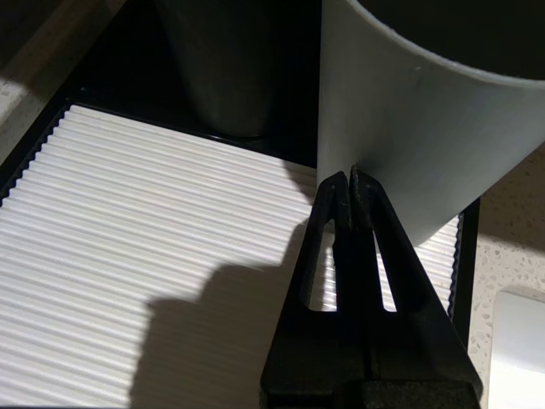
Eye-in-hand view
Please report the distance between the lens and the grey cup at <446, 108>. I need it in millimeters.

around 87 mm

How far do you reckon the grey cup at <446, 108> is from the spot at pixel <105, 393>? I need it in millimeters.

around 143 mm

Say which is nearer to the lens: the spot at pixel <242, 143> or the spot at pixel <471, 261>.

the spot at pixel <471, 261>

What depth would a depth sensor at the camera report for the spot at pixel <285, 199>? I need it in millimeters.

around 183 mm

